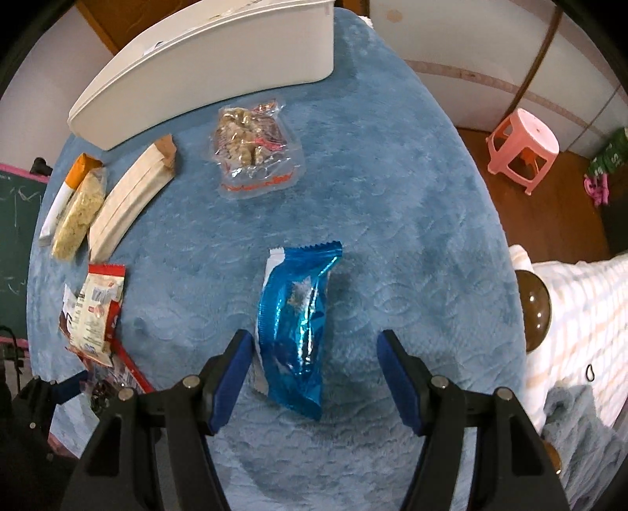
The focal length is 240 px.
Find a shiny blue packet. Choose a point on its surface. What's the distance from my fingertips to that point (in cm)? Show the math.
Where the fingertips would meet: pixel (316, 336), depth ≈ 12.9 cm
Shiny blue packet: pixel (291, 315), depth ≈ 10.1 cm
Forward = object depth - fingertip depth = 10.1 - 12.9 = -2.8 cm
Right of the fingertips ≈ -1.1 cm
Down from the fingertips ≈ -1.7 cm
Distance = √(forward² + right² + down²) = √((-2.8)² + (-1.1)² + (-1.7)²) = 3.5 cm
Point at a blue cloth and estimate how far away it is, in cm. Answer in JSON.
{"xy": [391, 183], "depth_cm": 13.2}
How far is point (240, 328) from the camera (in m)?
0.126
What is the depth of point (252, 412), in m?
0.116
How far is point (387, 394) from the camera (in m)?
0.110
